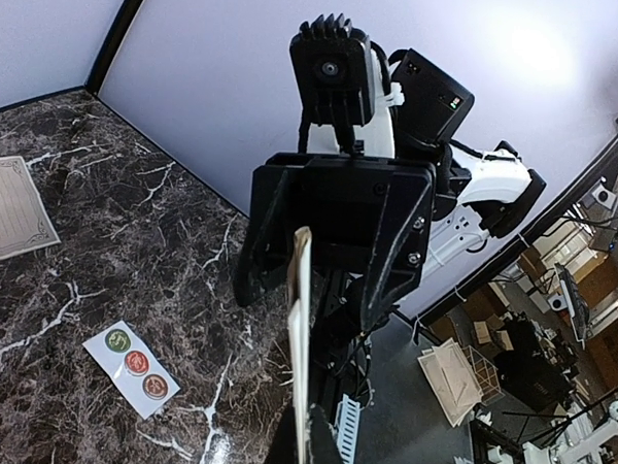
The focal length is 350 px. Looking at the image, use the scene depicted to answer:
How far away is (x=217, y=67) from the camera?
66.8cm

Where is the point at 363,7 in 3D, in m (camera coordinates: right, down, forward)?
(0.105, -0.421, 0.570)

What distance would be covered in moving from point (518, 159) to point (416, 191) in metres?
0.388

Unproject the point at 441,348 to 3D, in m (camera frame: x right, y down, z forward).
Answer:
(0.358, 0.310, 0.875)

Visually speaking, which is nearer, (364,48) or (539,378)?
(364,48)

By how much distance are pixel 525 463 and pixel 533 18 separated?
109.2cm

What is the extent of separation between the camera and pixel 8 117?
444 mm

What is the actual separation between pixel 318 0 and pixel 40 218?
600 mm

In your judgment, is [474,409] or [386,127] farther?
[474,409]

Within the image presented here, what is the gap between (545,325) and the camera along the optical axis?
11.144 ft

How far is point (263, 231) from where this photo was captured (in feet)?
0.543

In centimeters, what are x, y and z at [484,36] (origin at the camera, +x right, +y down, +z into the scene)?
(33.9, -37.1, 54.9)

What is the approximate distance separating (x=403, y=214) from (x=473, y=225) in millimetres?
402

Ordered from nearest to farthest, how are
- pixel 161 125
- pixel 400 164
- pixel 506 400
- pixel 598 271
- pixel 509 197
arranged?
1. pixel 400 164
2. pixel 509 197
3. pixel 161 125
4. pixel 506 400
5. pixel 598 271

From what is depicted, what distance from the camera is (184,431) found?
0.349 meters

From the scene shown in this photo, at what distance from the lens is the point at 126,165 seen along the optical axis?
23.08 inches

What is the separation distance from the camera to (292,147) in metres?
0.724

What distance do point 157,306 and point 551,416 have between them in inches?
162.29

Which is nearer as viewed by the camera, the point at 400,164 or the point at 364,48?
the point at 364,48

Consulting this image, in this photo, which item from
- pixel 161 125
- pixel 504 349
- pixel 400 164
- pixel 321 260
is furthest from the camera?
pixel 504 349

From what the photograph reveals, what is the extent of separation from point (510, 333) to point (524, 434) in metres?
1.089

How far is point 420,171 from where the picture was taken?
17.9cm

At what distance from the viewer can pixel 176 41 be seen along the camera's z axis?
65.2 centimetres
